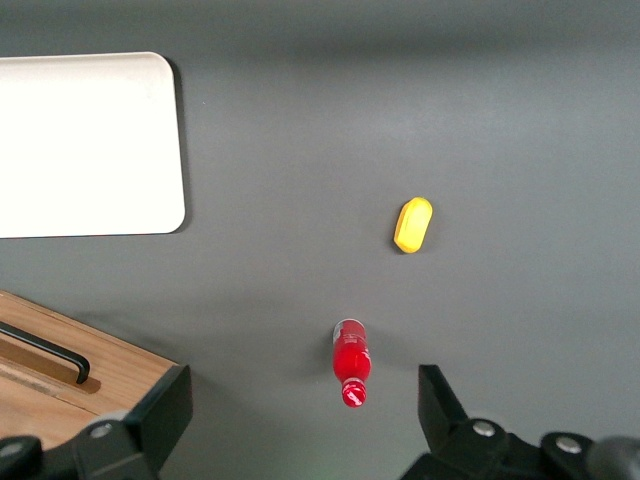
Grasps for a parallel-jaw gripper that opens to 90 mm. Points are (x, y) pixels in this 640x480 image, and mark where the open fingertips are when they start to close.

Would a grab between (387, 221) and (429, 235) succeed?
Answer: Yes

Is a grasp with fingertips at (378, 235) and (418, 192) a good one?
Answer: No

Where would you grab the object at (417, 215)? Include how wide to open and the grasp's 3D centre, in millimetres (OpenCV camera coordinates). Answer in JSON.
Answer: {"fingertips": [[383, 216], [436, 229]], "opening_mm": 83, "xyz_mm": [130, -27, 585]}

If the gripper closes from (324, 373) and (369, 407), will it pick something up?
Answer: Yes

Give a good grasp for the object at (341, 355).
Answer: [[333, 382], [372, 376]]

